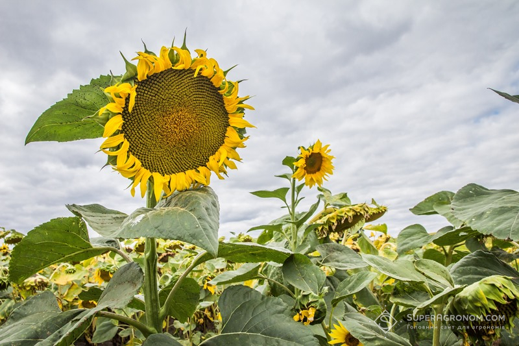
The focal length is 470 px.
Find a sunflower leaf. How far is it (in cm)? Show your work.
Position in the image: (257, 320)
Edge pixels: (221, 312), (312, 333)
Size in the image = sqrt((312 - 221)^2 + (333 - 312)^2) = 93 px
Physical size ≈ 17.3 cm
Depth = focal length * physical size / size in the image = 470 * 17.3 / 93 = 87.4 cm
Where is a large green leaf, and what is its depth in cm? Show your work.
Position in the image: (178, 219)
Edge pixels: (102, 234), (218, 215)
Size in the image = sqrt((218 - 102)^2 + (234 - 215)^2) = 118 px
Physical size ≈ 18.4 cm
Depth = focal length * physical size / size in the image = 470 * 18.4 / 118 = 73.3 cm
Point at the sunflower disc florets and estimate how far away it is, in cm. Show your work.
Position in the image: (173, 121)
Edge pixels: (119, 172), (226, 72)
Size in the image = sqrt((226 - 119)^2 + (172 - 72)^2) = 146 px
Physical size ≈ 29.4 cm
Depth = focal length * physical size / size in the image = 470 * 29.4 / 146 = 94.6 cm
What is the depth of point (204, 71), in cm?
95.3
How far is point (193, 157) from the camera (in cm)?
98.2
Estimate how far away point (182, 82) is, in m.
0.951
